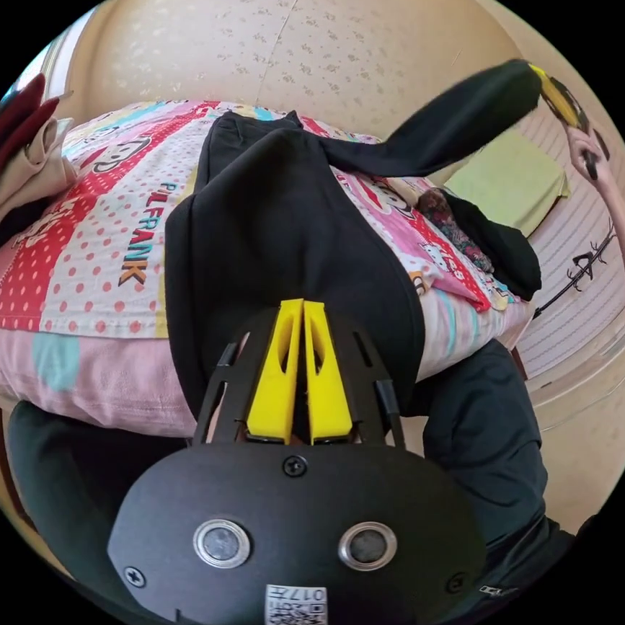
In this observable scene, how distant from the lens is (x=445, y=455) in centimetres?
33.2

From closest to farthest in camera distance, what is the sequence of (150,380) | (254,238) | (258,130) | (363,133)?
(150,380)
(254,238)
(258,130)
(363,133)

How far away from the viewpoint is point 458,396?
0.399 meters

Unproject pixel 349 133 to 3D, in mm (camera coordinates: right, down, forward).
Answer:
(349, -1583, 1380)

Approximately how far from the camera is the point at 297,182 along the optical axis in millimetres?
322

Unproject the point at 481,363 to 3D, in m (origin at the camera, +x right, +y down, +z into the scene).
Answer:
(0.415, 0.126, 0.391)

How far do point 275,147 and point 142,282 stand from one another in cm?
34.3

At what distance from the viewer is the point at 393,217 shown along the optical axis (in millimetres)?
494

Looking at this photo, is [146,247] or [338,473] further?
[146,247]

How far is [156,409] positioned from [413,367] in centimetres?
29.2

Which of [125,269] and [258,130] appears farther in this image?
[258,130]

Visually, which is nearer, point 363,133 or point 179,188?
point 179,188

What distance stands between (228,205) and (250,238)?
4.6cm

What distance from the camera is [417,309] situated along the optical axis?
251 mm

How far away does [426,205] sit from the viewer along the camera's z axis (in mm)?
619

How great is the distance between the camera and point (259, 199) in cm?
24.5

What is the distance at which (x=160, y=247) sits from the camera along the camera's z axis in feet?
0.531

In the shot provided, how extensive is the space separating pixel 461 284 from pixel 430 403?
360 millimetres

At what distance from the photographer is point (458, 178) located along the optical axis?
1893 mm

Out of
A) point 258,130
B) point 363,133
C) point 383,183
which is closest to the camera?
point 258,130

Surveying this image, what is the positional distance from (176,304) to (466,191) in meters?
3.065

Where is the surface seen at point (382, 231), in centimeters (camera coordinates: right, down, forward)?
(14.7, -16.8, 39.1)

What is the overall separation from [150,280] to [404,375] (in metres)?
0.304
